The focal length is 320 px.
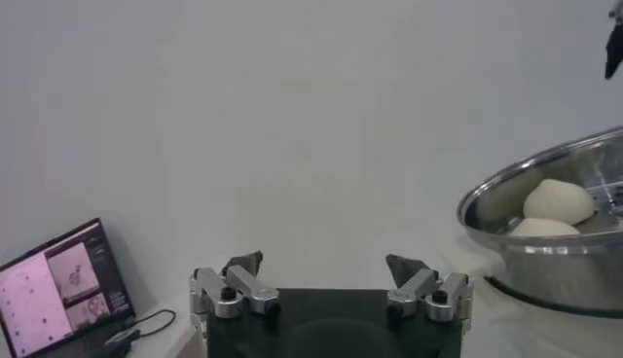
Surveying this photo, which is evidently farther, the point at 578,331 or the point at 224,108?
the point at 224,108

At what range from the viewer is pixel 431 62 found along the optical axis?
25.78 inches

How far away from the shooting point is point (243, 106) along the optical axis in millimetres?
719

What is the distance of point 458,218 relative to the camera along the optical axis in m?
0.40

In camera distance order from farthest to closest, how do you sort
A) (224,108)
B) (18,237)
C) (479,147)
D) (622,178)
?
1. (18,237)
2. (224,108)
3. (479,147)
4. (622,178)

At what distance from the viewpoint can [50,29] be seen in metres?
0.76

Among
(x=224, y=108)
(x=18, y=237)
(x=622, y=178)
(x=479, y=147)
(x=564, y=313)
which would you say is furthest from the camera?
(x=18, y=237)

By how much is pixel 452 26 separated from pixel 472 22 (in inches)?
1.53

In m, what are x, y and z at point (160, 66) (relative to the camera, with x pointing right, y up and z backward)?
(-0.347, 0.269, -0.731)

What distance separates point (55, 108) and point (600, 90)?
47.28 inches

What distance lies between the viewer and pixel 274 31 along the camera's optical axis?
688 millimetres

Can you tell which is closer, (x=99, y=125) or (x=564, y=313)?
(x=564, y=313)

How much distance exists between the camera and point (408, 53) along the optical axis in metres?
0.66

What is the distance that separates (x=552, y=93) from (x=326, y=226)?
20.97 inches

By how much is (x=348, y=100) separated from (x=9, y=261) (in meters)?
0.97

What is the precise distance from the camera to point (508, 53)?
2.076 ft

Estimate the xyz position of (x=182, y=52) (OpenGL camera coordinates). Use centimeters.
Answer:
(-29.1, 29.8, -72.0)

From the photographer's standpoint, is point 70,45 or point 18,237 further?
point 18,237

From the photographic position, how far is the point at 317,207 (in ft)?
2.39

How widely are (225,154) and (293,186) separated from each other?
6.86 inches

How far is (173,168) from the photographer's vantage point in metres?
0.76

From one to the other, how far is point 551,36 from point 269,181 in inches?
25.19

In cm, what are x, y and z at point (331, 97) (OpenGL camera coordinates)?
(4.3, 18.6, -69.1)
